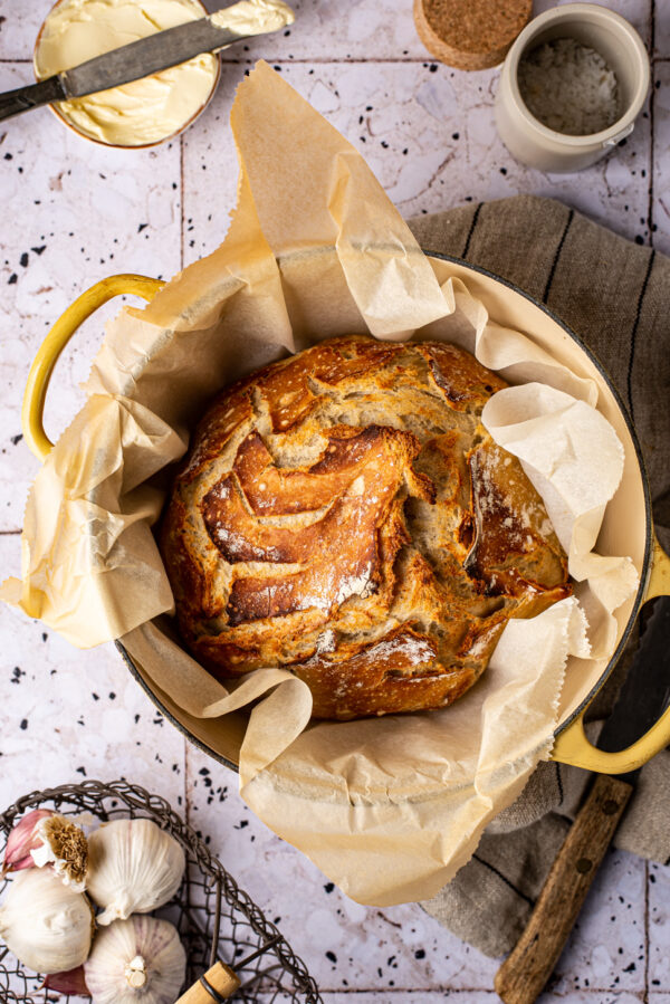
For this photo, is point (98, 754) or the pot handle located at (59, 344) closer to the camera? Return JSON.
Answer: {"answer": "pot handle located at (59, 344)"}
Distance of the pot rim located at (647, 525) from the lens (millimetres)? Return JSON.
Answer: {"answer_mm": 630}
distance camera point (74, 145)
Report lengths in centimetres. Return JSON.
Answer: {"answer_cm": 81.1}
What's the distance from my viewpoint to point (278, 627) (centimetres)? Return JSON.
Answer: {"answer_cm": 64.9}
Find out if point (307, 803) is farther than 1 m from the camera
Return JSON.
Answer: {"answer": false}
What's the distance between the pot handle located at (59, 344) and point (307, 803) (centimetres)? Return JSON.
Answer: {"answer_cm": 24.7}
